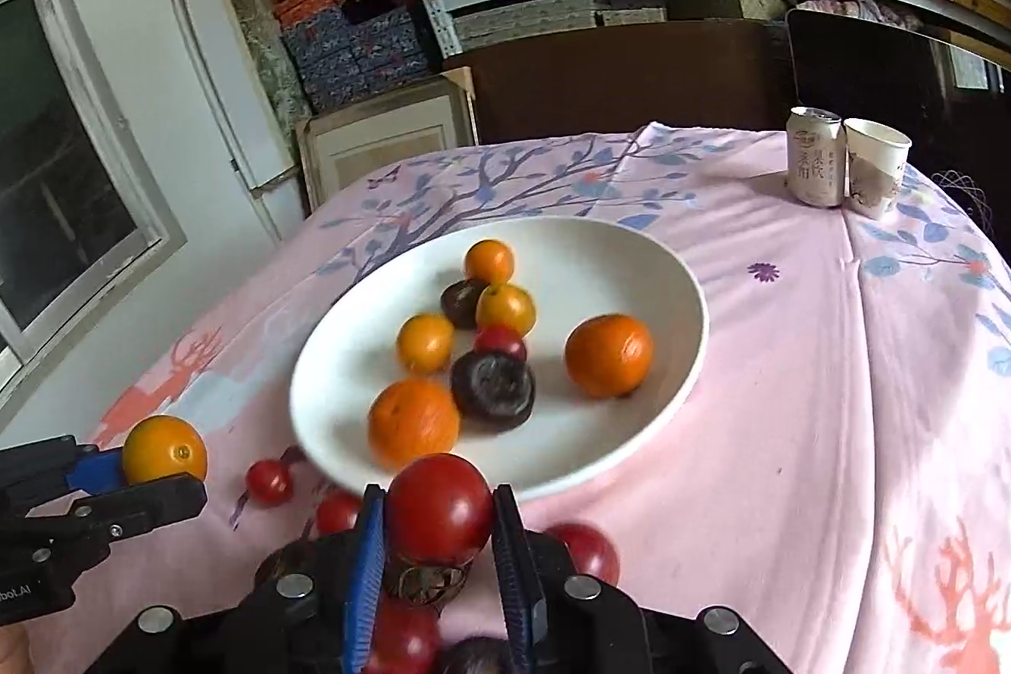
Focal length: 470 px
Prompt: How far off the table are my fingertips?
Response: About 8.2 centimeters

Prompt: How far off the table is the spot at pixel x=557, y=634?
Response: About 10.6 centimeters

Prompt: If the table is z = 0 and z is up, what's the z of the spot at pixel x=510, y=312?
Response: About 3.2 centimeters

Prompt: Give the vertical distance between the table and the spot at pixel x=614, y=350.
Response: About 4.1 centimeters

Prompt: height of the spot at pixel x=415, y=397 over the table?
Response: About 4.5 centimeters

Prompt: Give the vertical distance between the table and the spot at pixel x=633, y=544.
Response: About 0.0 centimeters

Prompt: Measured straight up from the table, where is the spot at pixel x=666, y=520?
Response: About 0.0 centimeters

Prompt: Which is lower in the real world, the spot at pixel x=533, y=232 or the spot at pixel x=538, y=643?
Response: The spot at pixel x=533, y=232

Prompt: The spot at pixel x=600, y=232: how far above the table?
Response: About 3.1 centimeters

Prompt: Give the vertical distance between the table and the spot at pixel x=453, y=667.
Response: About 2.5 centimeters

